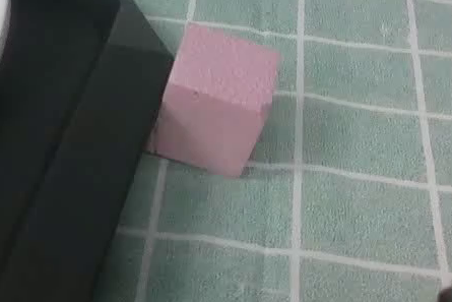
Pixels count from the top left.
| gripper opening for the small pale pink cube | 0.033 m |
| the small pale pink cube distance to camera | 0.288 m |
